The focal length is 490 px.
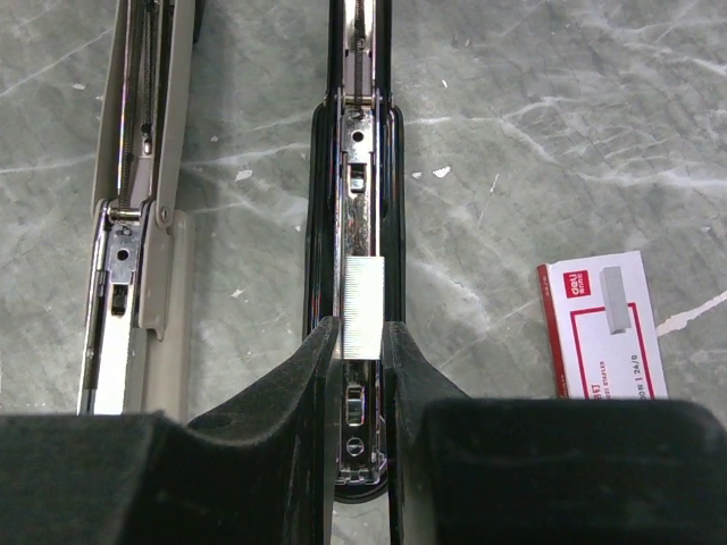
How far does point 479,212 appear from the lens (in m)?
0.204

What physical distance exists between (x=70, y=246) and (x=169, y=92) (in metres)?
0.075

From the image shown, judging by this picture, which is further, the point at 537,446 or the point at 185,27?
the point at 185,27

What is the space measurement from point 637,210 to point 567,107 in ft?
0.176

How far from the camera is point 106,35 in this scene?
0.702 feet

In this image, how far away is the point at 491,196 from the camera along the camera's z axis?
0.204 meters

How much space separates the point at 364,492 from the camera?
6.55 inches

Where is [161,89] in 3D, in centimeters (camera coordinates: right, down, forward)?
(-7.6, -6.9, 18.8)

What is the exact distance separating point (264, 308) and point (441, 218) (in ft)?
0.266

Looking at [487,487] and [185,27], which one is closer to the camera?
[487,487]

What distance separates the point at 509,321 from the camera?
0.198 metres

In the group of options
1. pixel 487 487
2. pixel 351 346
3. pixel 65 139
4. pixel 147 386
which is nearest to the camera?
pixel 487 487

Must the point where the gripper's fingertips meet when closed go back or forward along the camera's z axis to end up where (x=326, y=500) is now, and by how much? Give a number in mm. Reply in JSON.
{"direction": "back", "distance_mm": 52}

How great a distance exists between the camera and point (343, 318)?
151mm

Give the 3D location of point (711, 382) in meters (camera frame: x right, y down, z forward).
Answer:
(0.143, 0.045, 0.195)

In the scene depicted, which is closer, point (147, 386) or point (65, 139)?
point (147, 386)

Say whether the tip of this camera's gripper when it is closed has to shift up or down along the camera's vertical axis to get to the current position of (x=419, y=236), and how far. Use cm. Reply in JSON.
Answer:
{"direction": "up", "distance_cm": 3.3}

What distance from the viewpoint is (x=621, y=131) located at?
207 millimetres

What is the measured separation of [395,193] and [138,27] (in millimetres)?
115

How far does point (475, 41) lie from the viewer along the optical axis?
21.2 centimetres

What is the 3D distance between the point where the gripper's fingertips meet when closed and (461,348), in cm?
6.3

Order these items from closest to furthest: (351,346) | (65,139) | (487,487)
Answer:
(487,487) < (351,346) < (65,139)

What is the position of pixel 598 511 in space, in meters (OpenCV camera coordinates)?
(0.014, 0.014, 0.029)

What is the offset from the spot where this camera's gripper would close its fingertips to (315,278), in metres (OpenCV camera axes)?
(-0.019, -0.016, 0.042)

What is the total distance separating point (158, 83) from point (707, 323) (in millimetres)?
239

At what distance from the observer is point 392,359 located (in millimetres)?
106

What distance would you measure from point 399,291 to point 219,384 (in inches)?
3.14
